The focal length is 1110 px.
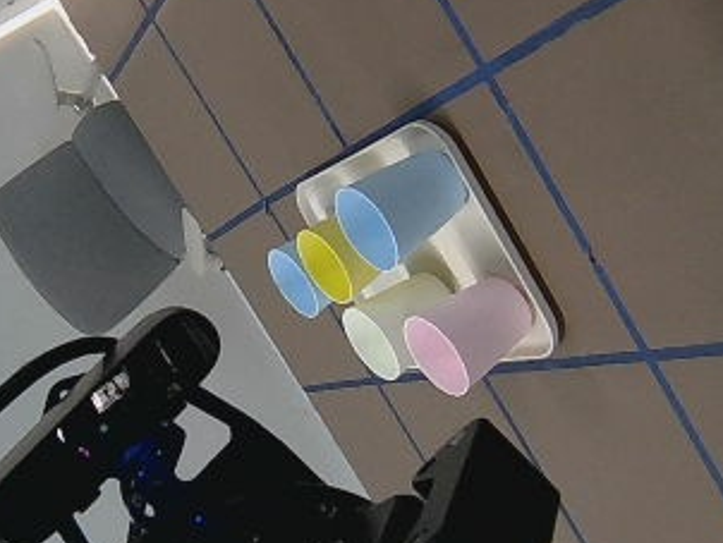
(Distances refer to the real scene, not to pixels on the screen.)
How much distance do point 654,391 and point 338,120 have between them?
0.363 meters

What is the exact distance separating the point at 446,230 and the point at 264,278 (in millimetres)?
458

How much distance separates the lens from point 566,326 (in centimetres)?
90.9

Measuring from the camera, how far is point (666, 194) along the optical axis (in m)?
0.742

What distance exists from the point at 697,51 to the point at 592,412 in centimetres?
37.2

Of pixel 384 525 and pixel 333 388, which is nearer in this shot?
pixel 384 525

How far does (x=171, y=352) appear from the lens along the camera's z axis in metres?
0.317

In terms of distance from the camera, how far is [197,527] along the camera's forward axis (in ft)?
0.959

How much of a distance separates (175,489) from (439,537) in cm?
10.2

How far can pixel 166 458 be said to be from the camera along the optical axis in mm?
313

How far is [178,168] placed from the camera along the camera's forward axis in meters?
1.405

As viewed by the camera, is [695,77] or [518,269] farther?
[518,269]

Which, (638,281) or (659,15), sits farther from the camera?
(638,281)

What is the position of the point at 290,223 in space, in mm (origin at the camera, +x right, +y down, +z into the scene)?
(-77, -52, 1226)

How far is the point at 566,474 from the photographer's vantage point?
1037mm

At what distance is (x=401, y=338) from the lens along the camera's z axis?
97.9 cm

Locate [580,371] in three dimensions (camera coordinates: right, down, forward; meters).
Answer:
(0.176, 0.082, 0.929)

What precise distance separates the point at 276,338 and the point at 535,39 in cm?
77.4

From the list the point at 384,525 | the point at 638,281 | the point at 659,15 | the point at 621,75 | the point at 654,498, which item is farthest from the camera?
the point at 654,498

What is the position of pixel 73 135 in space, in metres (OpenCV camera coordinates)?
(-0.616, -0.295, 2.370)

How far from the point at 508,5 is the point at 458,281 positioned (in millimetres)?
294

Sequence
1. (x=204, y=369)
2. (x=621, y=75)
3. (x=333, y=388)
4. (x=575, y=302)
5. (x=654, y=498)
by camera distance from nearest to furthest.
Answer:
1. (x=204, y=369)
2. (x=621, y=75)
3. (x=575, y=302)
4. (x=654, y=498)
5. (x=333, y=388)

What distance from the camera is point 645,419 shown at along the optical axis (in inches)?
35.04
